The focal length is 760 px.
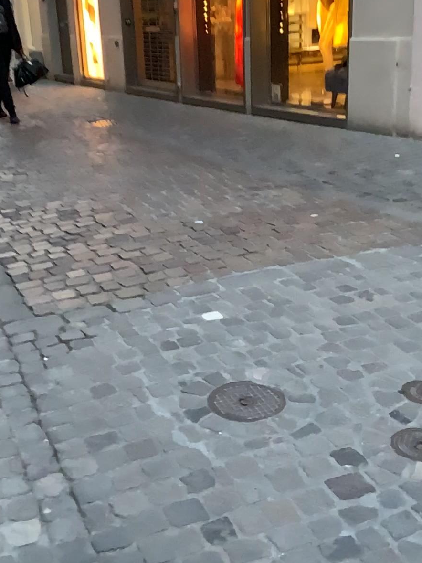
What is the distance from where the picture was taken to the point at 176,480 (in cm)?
213

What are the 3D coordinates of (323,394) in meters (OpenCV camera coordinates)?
(0.37, 0.37, 2.53)

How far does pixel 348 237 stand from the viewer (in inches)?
163

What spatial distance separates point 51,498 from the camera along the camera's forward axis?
208 cm

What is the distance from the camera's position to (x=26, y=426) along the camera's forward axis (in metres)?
2.44

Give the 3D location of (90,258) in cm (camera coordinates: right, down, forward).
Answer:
(-63, -12, 400)

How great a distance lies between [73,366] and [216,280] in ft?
3.24

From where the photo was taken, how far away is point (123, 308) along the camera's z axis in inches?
131

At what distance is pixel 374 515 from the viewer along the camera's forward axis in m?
1.94

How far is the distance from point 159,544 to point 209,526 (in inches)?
5.4

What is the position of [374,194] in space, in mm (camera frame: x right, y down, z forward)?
(1062, -571, 5003)

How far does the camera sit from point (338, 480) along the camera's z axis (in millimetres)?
2085

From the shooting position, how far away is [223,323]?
312cm

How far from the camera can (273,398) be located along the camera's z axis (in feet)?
8.31
